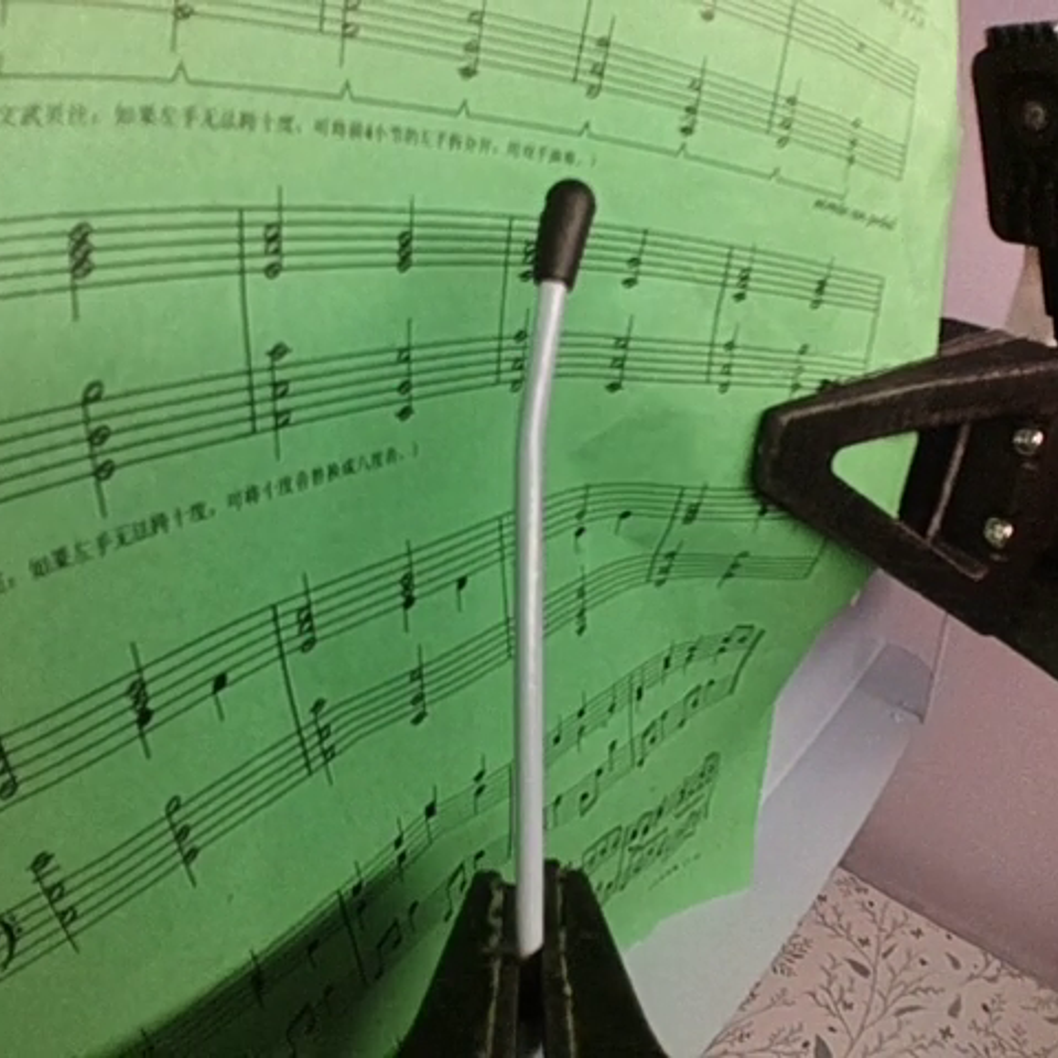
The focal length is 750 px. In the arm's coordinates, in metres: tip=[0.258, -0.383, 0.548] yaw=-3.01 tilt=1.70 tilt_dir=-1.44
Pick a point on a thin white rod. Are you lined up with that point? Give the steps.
Thin white rod: at (530, 618)
Going straight down, the gripper lands at: (529, 899)
Offset right in the picture ~ -0.001 m
Offset up in the picture ~ 0.003 m
Picture right, in the arm's axes = (cos(yaw), sin(yaw)) = (cos(-3.01), sin(-3.01)) = (-0.991, -0.131)
Picture up, in the arm's axes = (-sin(yaw), cos(yaw)) = (0.131, -0.991)
Move = offset right * picture right + offset up * picture up = -0.001 * (-0.991, -0.131) + 0.003 * (0.131, -0.991) = (0.001, -0.003) m
Target = tip + move = (0.258, -0.383) + (0.001, -0.003) = (0.259, -0.386) m
Distance to move = sqrt(0.001**2 + (-0.003)**2) = 0.003 m
Lined up (within 0.02 m)? 0.003 < 0.02, so yes
